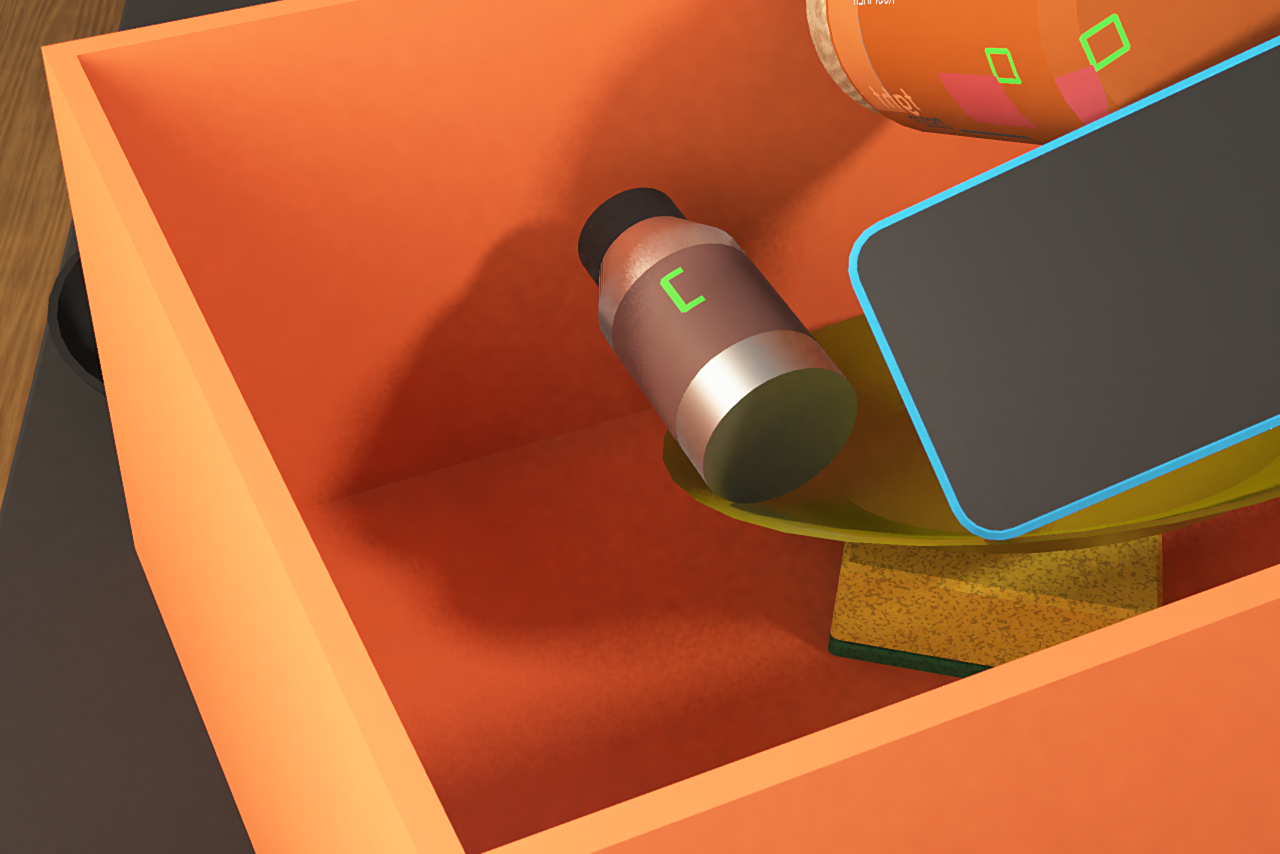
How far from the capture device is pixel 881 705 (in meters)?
0.54

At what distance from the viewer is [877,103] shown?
51.8 centimetres

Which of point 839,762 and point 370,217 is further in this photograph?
point 370,217

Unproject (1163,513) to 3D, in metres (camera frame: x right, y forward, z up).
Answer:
(0.124, 0.460, -0.020)

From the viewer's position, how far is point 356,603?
55.9 cm

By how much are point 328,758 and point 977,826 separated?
11.7 cm

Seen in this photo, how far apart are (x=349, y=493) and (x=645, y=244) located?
147mm

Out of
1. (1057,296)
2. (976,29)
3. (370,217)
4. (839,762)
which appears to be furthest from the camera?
(370,217)

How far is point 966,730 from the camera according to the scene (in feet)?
1.07

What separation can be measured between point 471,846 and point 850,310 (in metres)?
0.23

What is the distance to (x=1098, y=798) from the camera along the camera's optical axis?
36.5cm

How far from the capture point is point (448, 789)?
512 millimetres

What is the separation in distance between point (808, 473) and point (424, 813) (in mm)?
205

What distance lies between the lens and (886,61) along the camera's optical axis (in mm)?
493

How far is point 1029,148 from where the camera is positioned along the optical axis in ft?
2.06

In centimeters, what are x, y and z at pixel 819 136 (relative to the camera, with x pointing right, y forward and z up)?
(5.4, 58.2, 8.7)

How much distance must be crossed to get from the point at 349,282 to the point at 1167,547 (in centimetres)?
25.7

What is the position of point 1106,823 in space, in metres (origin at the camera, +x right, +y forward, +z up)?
(0.089, 0.373, -0.076)

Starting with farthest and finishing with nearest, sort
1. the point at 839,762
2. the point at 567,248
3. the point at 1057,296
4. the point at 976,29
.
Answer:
the point at 567,248, the point at 976,29, the point at 1057,296, the point at 839,762

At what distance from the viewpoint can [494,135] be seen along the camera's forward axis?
52.8 centimetres

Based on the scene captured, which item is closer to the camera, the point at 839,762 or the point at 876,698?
the point at 839,762

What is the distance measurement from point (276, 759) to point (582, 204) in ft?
0.67
